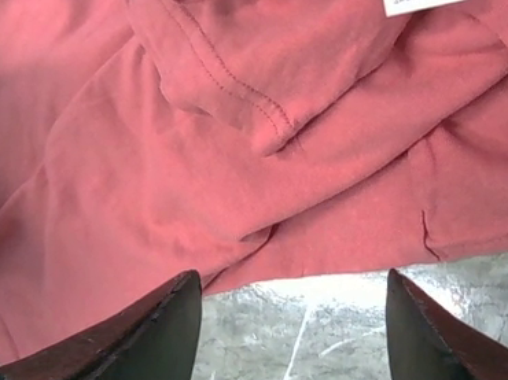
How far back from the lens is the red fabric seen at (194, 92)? I'd estimate 0.210 metres.
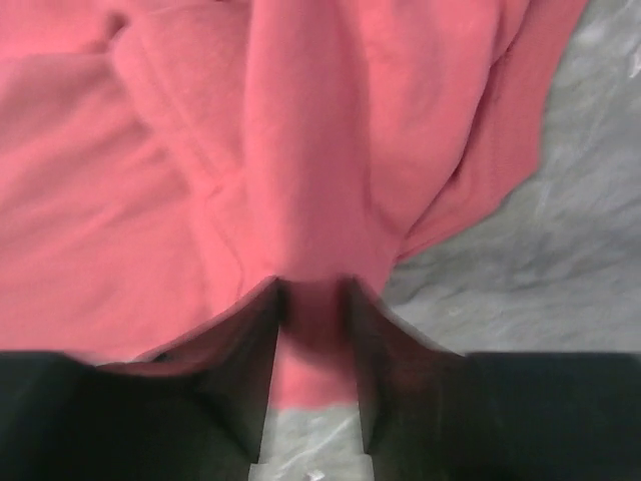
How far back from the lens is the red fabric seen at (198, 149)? I'd estimate 0.174 metres.
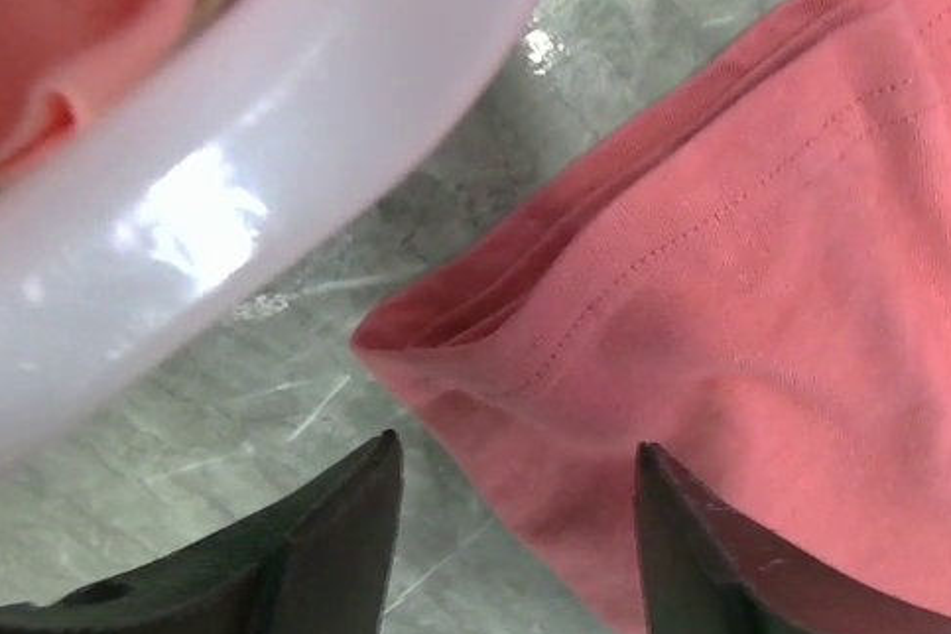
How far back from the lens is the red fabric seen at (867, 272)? I'd estimate 0.169 metres.
